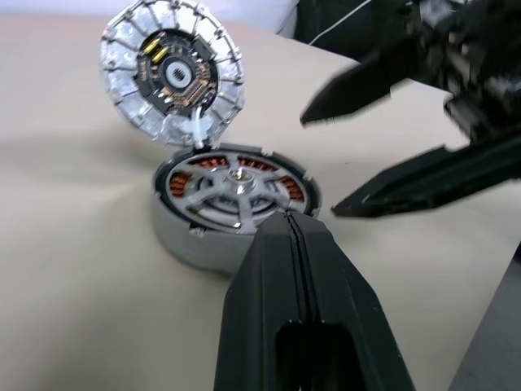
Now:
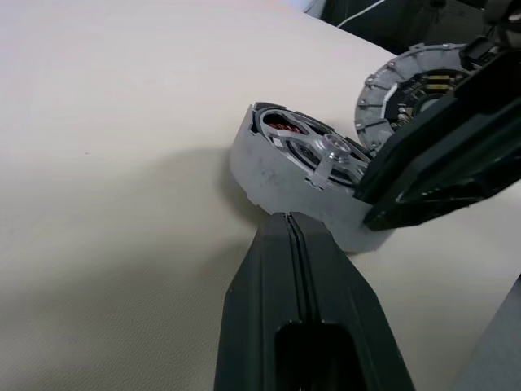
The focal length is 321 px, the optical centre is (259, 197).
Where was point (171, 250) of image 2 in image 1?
[159, 308]
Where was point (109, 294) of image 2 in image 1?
[104, 360]
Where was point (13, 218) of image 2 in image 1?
[9, 297]
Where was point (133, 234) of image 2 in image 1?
[122, 296]
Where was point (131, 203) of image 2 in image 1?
[119, 265]
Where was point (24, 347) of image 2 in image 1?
out of view
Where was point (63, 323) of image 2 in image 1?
out of view
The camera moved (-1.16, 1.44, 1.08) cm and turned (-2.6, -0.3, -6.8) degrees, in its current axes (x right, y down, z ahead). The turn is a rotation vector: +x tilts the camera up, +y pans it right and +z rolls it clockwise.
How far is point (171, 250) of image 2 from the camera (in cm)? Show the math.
In image 1: (159, 308)
Lens distortion: small
With the camera's turn undone = (159, 308) rotated by (2.6, 0.3, 6.8) degrees = (151, 280)
Parallax in y = 280 - 250 = 30 px
Pixels from centre = 280 - 197 = 83 px
Depth = (focal length · move down - pixels from centre · move ahead) / parallax = (321 · 1.44 - 83 · 1.08) / 30 = (462.24 - 89.64) / 30 = 372.6 / 30 = 12.4 cm
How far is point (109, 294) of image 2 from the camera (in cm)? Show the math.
In image 1: (104, 360)
Lens distortion: small
With the camera's turn undone = (104, 360) rotated by (2.6, 0.3, 6.8) degrees = (92, 323)
Parallax in y = 323 - 294 = 29 px
Pixels from centre = 323 - 197 = 126 px
Depth = (focal length · move down - pixels from centre · move ahead) / parallax = (321 · 1.44 - 126 · 1.08) / 29 = (462.24 - 136.08) / 29 = 326.16 / 29 = 11.2 cm
